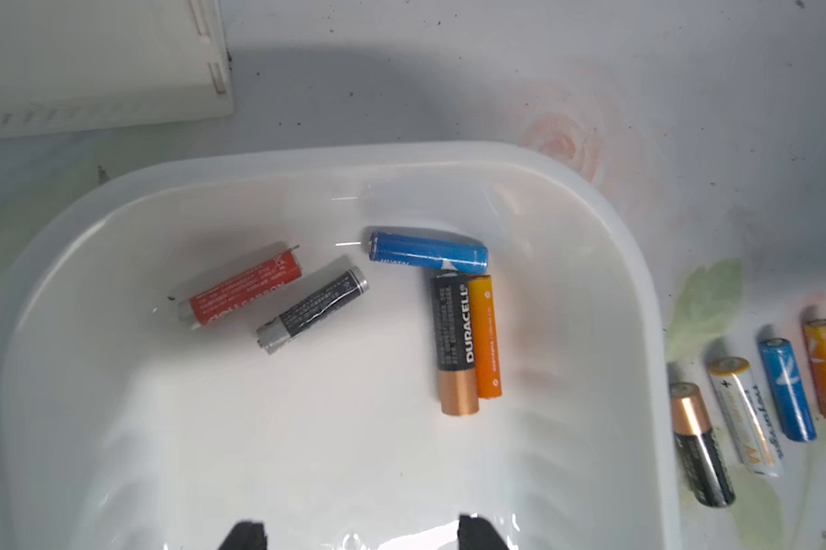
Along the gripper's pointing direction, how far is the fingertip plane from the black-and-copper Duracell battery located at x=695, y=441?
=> roughly 7.3 cm
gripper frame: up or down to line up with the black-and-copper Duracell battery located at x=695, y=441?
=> down
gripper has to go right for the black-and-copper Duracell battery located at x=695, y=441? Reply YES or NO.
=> YES
